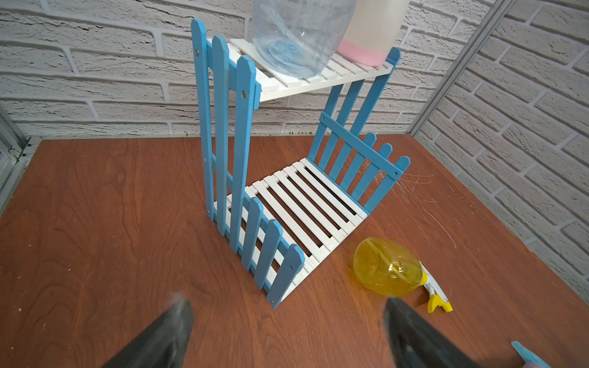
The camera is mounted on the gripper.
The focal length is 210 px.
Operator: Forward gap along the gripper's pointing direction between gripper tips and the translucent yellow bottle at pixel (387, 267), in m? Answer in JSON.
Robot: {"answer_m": 0.181}
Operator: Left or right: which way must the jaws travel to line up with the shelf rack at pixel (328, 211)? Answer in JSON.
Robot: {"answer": "right"}
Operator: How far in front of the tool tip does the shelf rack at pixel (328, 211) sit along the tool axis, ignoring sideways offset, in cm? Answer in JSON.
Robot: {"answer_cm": 33.1}
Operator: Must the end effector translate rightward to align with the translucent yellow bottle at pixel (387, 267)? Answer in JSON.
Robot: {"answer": true}
